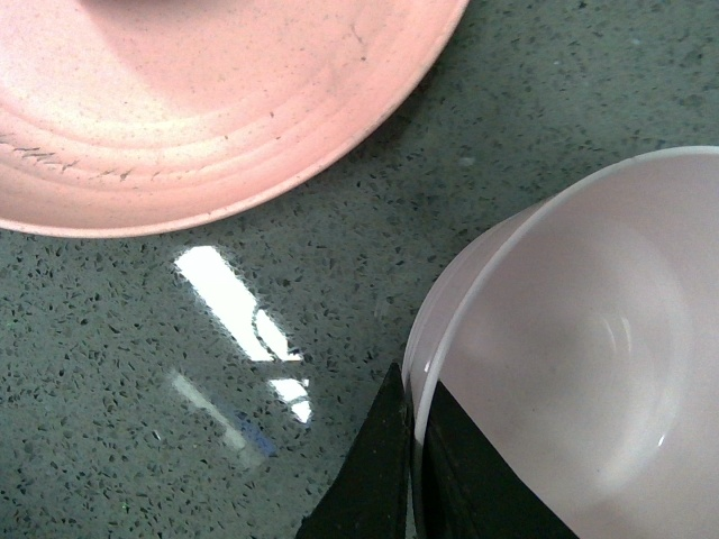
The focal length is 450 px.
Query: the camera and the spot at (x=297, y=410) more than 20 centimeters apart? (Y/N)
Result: N
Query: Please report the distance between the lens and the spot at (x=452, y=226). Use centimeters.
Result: 15.0 centimeters
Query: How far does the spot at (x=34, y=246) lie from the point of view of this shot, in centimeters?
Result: 14.8 centimeters
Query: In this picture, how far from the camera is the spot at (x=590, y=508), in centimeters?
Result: 13.2 centimeters
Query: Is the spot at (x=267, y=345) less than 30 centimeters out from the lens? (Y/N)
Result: Y
